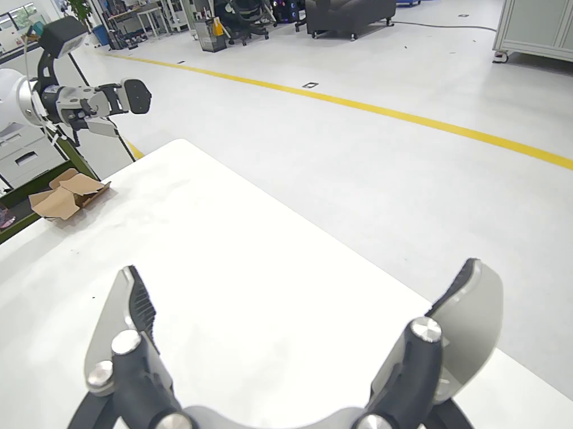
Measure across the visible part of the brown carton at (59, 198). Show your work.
Physical size ≈ 13.4 cm
Endpoints: (38, 214), (90, 177)
Size in pixels = √((90 − 38)² + (214 − 177)²) = 64 px
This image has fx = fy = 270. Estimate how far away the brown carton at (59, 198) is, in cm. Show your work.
Depth = focal length × physical size / size in pixels = 270 × 13.4 / 64 = 56.5 cm
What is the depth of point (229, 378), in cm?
30.7
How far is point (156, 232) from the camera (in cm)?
49.0
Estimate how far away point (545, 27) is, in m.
1.650
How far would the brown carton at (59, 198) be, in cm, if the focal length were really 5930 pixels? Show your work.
Depth = focal length × physical size / size in pixels = 5930 × 13.4 / 64 = 1241.6 cm
